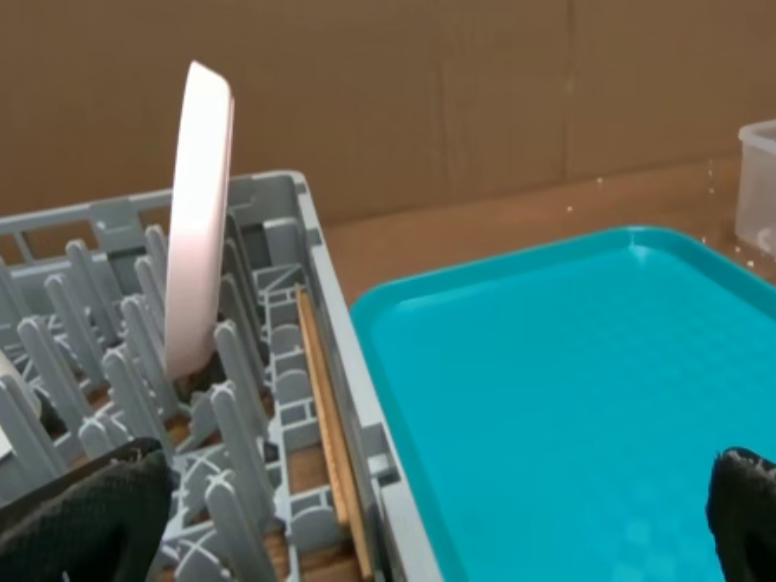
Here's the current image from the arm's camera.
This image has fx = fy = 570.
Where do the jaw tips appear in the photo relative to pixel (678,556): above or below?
The jaw tips appear above pixel (678,556) in the photo.
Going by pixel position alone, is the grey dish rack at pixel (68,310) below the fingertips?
No.
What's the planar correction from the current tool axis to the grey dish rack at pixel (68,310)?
It's 23.7 cm to the left and 10.7 cm down.
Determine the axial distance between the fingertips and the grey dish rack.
23.7 cm from the fingertips.
